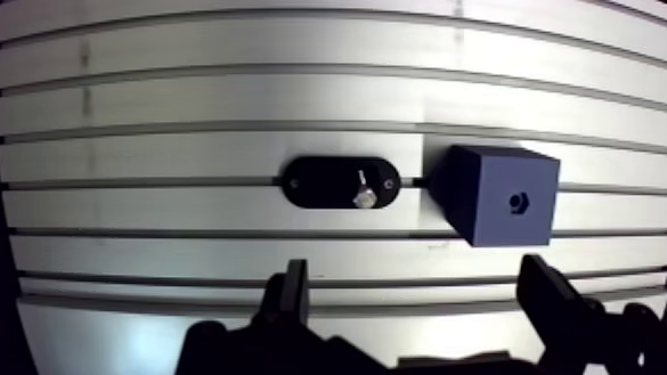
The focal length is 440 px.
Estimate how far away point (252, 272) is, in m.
0.41
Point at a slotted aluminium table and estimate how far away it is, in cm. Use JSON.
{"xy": [200, 102], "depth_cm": 36.2}
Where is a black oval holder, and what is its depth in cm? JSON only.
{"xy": [312, 182], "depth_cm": 37.3}
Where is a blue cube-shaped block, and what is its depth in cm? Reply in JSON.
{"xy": [486, 217], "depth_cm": 33.5}
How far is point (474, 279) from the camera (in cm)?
43.2
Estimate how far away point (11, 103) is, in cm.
34.3
